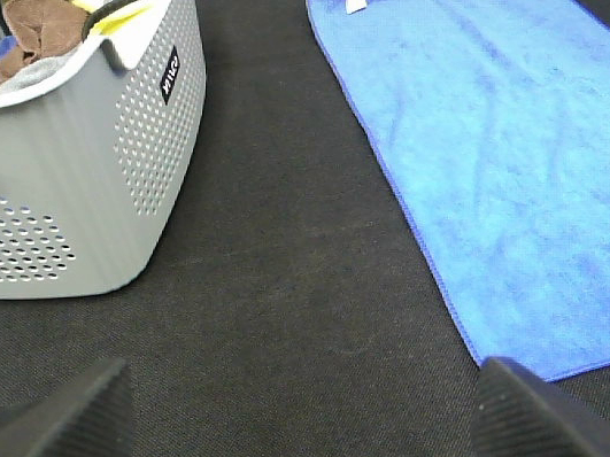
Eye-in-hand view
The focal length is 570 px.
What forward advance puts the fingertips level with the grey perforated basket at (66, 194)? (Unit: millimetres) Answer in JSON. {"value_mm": 250}
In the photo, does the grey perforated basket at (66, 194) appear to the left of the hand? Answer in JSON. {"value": true}
